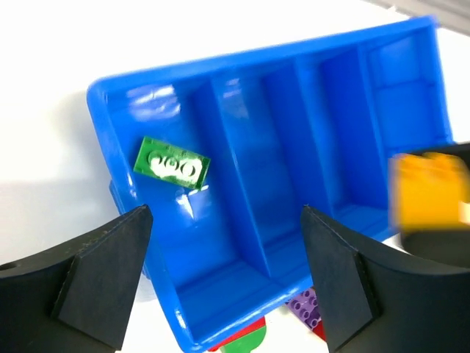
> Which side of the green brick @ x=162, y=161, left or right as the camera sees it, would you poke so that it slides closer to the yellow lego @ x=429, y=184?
Left.
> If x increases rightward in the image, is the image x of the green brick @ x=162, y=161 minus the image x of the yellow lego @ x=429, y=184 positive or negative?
Negative.
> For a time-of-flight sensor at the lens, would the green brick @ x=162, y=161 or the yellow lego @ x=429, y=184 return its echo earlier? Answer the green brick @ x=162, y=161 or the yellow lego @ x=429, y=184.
The yellow lego.
